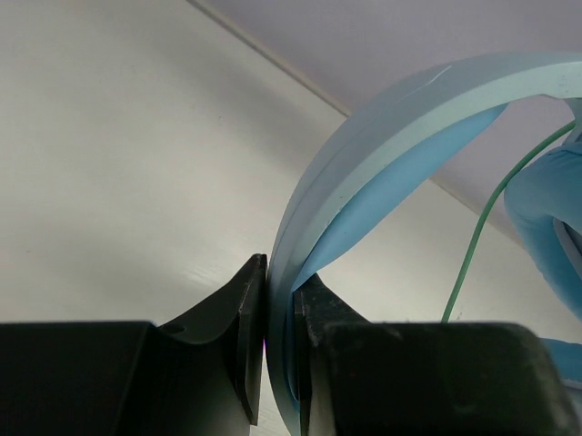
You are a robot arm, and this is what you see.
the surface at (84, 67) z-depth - 35.0 centimeters.
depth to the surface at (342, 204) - 9.8 centimeters.
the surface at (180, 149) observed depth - 37.4 centimeters.
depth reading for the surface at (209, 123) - 39.9 centimeters.
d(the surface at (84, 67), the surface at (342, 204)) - 36.8 centimeters.
